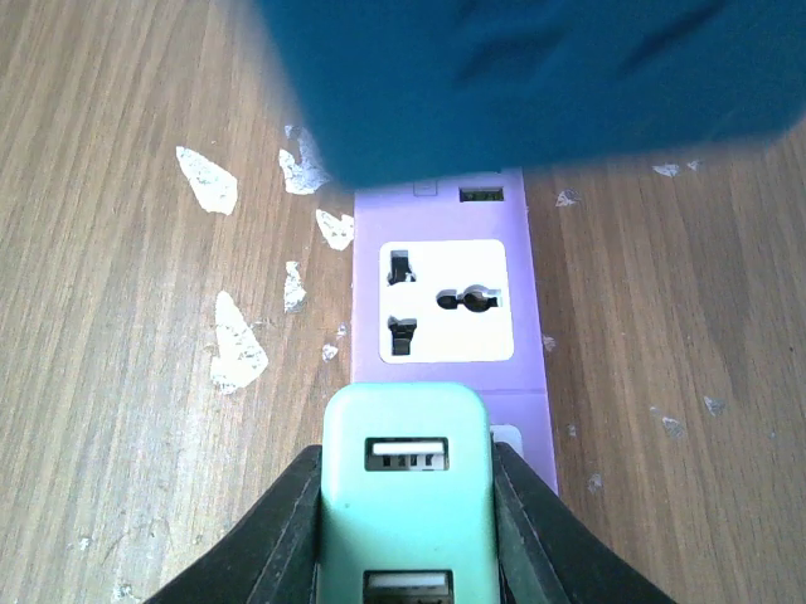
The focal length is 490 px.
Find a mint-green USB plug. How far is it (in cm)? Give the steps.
Location: (407, 535)
Opposite edges: (321, 493), (491, 493)
Apparent size = 491 - 321 = 170 px
Actual size ~ 2.4 cm
Distance from the camera = focal length * actual size / apparent size = 490 * 2.4 / 170 = 6.9 cm
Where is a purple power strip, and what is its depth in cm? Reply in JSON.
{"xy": [421, 210], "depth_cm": 13.5}
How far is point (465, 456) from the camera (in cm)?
7.2
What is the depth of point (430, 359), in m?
0.120
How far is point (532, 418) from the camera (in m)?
0.114
